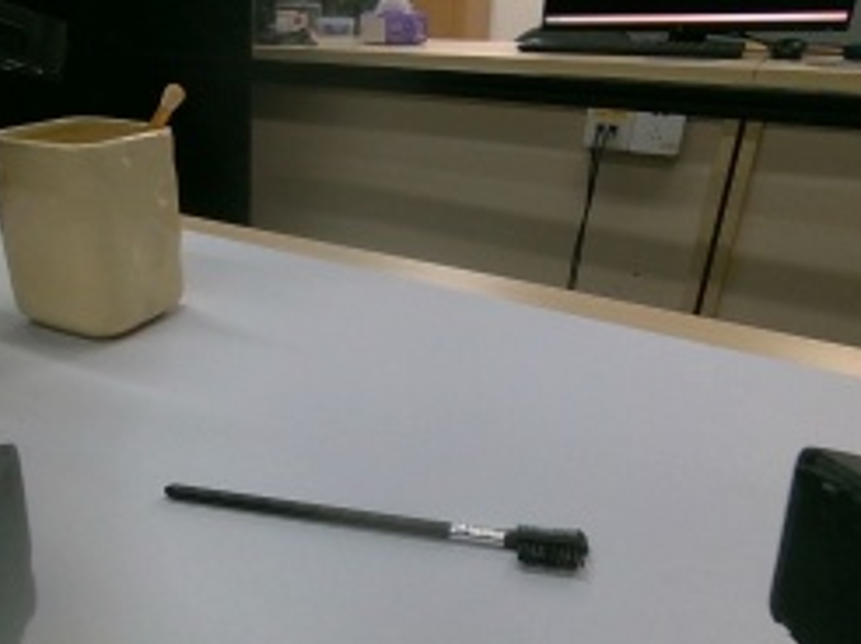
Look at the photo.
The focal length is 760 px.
Operator: Which way should the camera turn, right or left, for the cup to leave the frame before whatever is at the centre of the current view does?
Robot: right
Operator: Suppose the image were accidentally flipped top-to-bottom. On which side of centre would the cup then be, right or left?
Robot: left
